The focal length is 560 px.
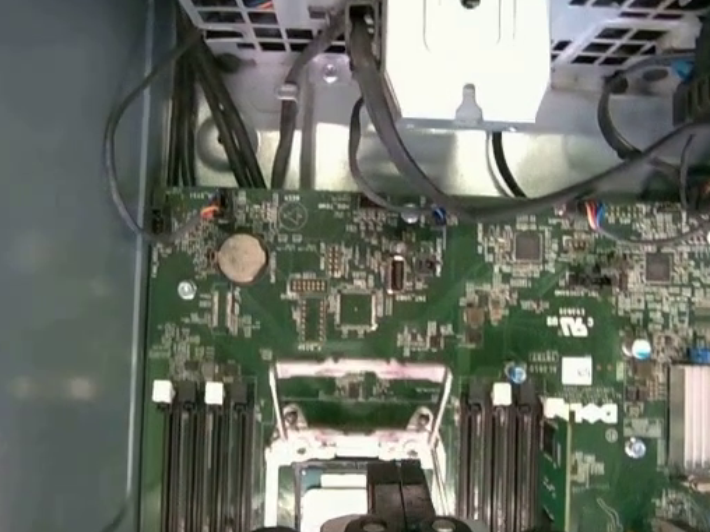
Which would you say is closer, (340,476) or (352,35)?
(352,35)

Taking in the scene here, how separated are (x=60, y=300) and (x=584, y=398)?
20.7cm

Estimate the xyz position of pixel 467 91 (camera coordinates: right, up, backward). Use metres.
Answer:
(0.033, 0.051, -0.160)

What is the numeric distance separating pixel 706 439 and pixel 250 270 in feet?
0.664

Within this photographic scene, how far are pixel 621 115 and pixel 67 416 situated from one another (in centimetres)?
25.9

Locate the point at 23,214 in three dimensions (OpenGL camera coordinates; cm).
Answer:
(-9.1, 1.4, -15.2)

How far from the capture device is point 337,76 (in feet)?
0.827

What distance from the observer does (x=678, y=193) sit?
10.05 inches

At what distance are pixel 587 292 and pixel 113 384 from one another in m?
0.198

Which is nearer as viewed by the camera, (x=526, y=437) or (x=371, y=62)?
(x=371, y=62)

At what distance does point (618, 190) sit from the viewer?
0.820ft

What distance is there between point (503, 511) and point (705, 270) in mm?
137

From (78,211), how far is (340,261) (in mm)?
102

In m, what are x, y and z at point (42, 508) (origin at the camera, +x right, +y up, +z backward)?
(-0.092, -0.072, -0.165)

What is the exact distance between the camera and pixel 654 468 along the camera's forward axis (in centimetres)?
23.7

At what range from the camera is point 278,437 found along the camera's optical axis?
0.762ft

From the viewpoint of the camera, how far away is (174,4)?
0.790 feet

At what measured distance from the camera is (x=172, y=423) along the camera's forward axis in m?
0.230

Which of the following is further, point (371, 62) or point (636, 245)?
point (636, 245)

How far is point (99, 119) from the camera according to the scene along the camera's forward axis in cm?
19.4

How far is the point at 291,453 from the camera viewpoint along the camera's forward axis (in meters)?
0.230
